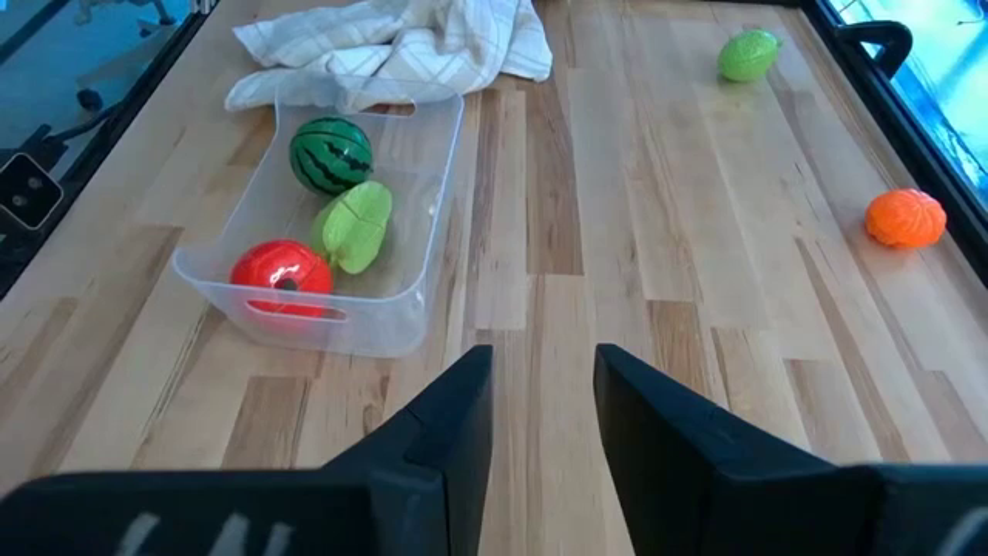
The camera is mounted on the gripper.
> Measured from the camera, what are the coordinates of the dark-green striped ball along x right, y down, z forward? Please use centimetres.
(-12.4, -9.3, 36.1)
